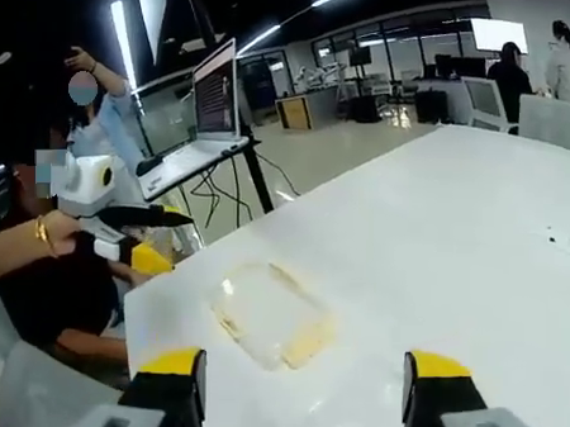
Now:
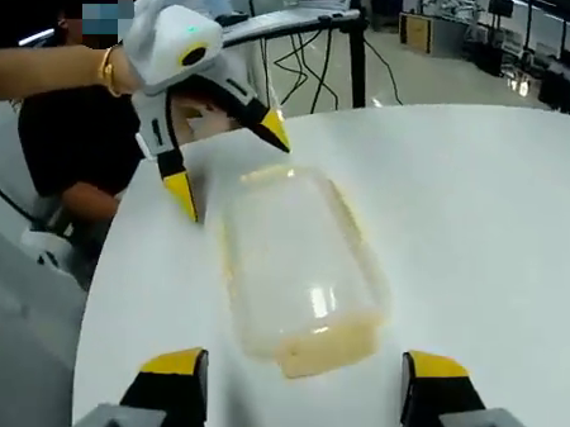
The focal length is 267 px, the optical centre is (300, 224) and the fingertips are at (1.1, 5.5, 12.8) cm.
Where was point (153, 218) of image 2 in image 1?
[160, 325]
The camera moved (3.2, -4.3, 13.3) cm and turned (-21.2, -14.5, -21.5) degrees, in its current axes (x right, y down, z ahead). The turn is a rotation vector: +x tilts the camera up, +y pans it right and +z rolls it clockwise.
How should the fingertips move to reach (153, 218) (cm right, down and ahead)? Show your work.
In image 1: (160, 325)
Lens distortion: too large to triangulate
Depth ≈ 26.1 cm
Right of the camera ≈ -16.0 cm
Down from the camera ≈ -0.6 cm
From the fingertips = (right, down, depth) − fingertips = (-16.0, -0.6, 26.1) − (1.1, 5.5, 12.8) = (-17.1, -6.1, 13.3) cm
Is that point where the fingertips would close? no
